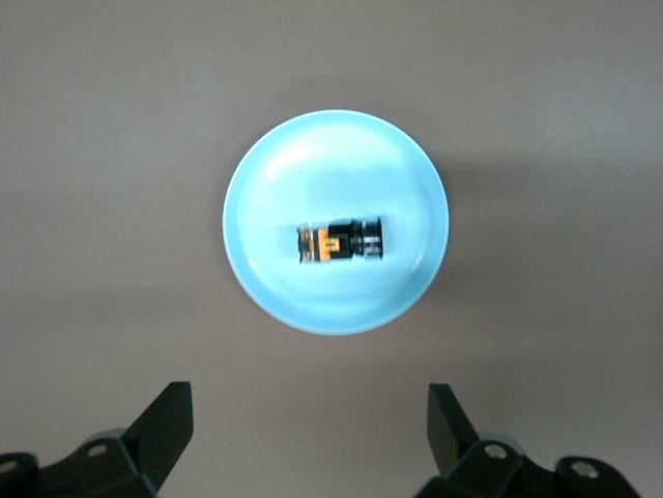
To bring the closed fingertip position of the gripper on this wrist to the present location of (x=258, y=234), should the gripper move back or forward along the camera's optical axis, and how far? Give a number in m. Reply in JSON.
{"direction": "forward", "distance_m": 0.181}

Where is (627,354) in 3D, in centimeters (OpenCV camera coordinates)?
(27.7, 9.5, 37.7)

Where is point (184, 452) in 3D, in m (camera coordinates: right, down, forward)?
(-0.151, 0.200, 0.400)

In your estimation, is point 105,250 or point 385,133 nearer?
point 385,133

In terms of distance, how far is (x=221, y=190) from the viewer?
1.123 feet

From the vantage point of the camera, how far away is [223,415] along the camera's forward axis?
15.37 inches

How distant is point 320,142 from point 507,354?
259mm

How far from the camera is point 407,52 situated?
1.046 ft

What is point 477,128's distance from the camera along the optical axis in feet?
1.088

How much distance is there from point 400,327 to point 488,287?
0.286 ft

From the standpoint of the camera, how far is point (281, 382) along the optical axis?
1.255 feet

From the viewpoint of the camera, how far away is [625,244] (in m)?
0.353

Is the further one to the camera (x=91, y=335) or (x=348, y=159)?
(x=91, y=335)

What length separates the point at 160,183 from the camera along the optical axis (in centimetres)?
34.1

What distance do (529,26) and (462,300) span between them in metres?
0.231

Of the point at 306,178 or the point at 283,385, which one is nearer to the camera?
the point at 306,178

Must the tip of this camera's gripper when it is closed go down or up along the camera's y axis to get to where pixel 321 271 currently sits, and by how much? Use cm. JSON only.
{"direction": "up", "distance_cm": 4.7}

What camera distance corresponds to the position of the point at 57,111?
32.8cm

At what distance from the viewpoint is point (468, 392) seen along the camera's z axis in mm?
385

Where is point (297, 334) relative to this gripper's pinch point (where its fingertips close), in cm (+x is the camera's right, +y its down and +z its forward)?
(-2.4, 1.3, 20.8)

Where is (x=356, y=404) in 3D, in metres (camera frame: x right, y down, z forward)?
(0.021, 0.146, 0.388)

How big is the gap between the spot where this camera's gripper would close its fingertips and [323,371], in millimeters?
221

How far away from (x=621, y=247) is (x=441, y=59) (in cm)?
22.8

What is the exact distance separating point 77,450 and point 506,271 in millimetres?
338

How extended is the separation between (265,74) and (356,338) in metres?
0.241
